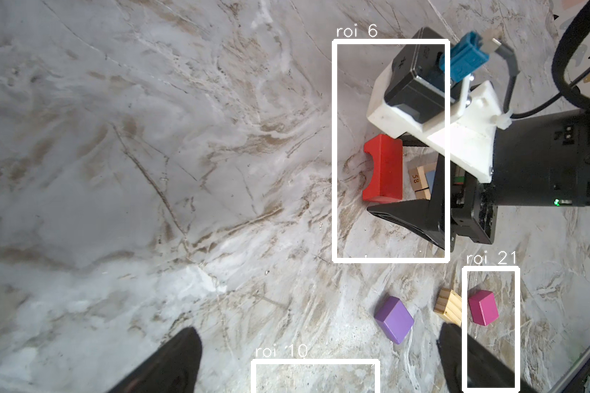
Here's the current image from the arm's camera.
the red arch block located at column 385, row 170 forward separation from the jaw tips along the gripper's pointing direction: 7 inches.
